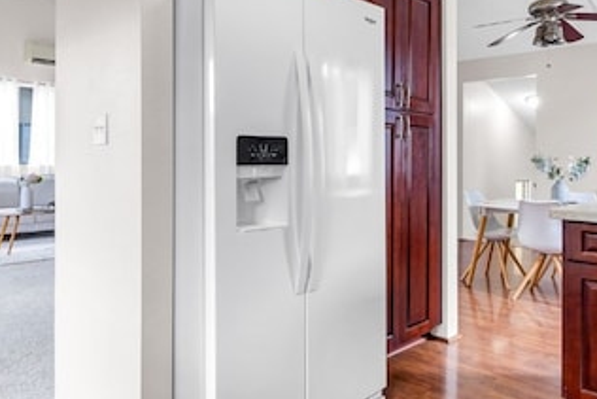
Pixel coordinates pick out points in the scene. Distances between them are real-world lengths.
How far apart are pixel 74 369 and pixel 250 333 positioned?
0.86 meters

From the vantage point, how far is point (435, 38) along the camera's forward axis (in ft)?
10.5

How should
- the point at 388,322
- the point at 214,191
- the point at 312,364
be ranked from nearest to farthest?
the point at 214,191
the point at 312,364
the point at 388,322

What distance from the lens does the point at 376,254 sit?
7.66ft

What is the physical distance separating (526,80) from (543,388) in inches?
208

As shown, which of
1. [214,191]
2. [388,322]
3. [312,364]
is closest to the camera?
[214,191]

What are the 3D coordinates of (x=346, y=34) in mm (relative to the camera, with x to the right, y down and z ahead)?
(198, -673, 2108)

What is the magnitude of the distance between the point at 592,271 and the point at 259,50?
160 cm

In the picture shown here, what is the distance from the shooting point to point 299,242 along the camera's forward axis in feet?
6.40

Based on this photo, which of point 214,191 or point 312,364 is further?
point 312,364

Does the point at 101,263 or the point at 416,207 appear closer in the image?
the point at 101,263

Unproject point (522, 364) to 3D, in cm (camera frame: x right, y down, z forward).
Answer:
(123, 89, 292)

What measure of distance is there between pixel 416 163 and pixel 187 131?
5.35ft

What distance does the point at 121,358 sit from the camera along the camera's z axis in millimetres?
1911

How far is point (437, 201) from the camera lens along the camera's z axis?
3.23 metres

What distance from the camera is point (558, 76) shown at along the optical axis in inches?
249

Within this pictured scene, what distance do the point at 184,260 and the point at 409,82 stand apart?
1.73 meters

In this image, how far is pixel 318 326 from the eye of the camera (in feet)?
6.85

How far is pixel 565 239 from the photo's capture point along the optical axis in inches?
87.2

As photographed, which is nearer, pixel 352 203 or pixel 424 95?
pixel 352 203

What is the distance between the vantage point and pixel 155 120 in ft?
5.94

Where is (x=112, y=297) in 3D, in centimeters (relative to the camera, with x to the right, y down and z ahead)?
(-67, 35, 196)

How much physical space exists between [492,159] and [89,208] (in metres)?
6.62
